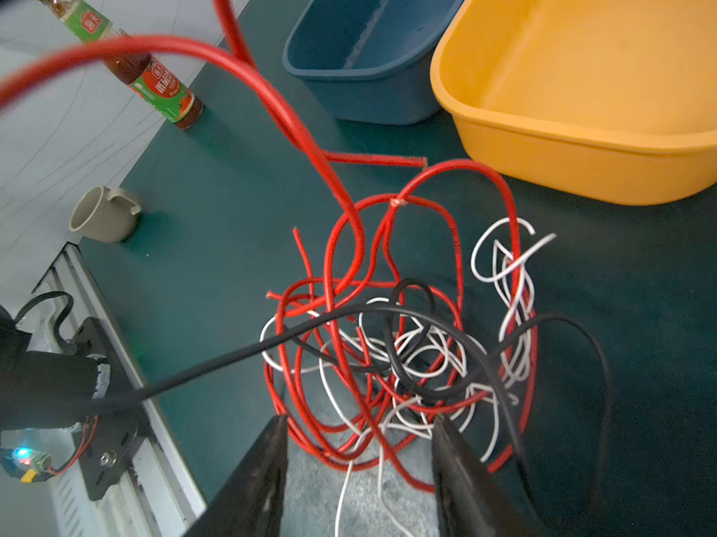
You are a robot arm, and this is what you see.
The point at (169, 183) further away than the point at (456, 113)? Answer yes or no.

Yes.

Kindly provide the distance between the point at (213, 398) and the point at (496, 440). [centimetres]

About 21.4 centimeters.

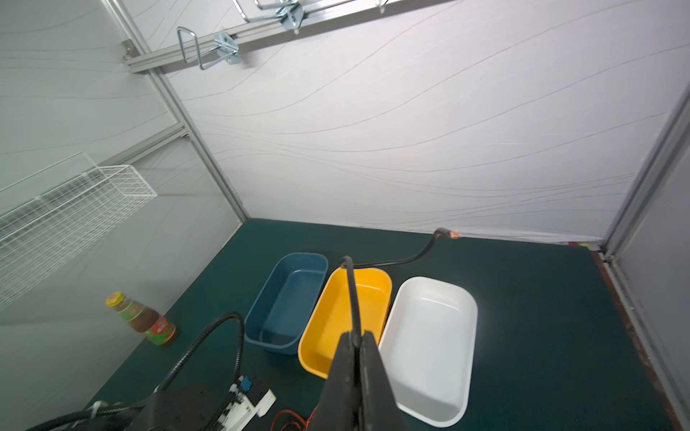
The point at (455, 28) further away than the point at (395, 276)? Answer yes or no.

No.

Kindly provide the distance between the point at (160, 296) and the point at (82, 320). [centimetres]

About 16.9 centimeters.

